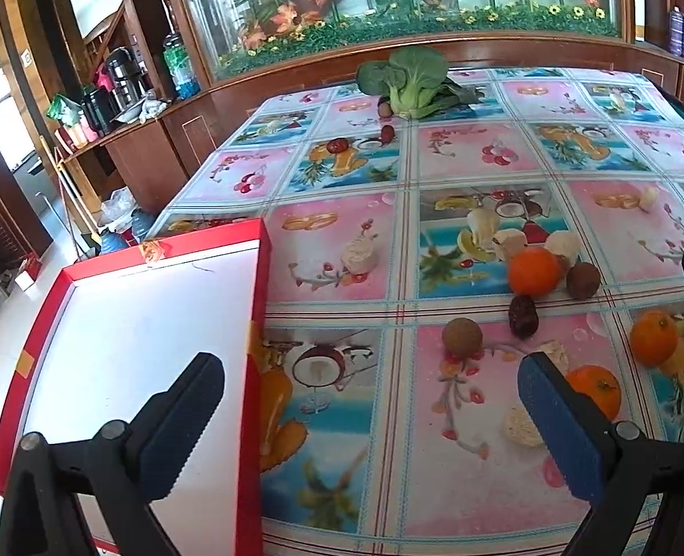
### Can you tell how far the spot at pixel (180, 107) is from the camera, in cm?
The depth is 123.3 cm.

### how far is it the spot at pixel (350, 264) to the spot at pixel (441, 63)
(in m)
Somewhere around 0.321 m.

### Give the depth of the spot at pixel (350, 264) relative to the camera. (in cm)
I'd estimate 26.6 cm.

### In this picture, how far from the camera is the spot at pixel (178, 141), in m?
Its depth is about 1.320 m.

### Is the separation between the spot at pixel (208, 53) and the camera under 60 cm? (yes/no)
no

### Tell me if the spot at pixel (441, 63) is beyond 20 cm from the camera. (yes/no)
yes

